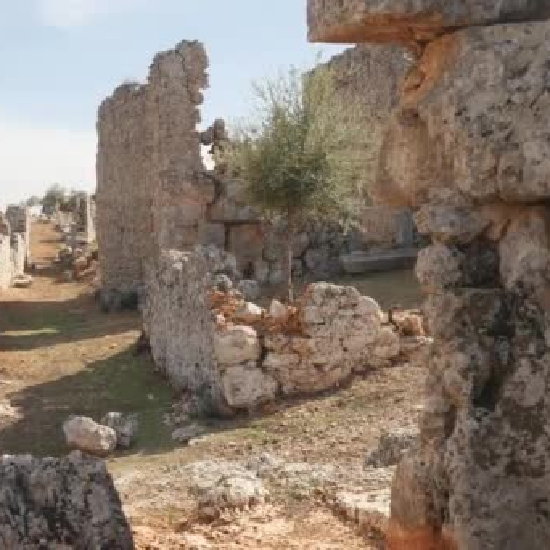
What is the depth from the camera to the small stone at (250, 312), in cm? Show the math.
Edge pixels: (239, 307), (260, 320)
Physical size across the view ≈ 30.4 cm
Apparent size = √((260 − 239)² + (320 − 307)²) = 25 px
Focal length ≈ 960 px
Distance from the camera = focal length × physical size / apparent size = 960 × 30.4 / 25 = 1167.4 cm
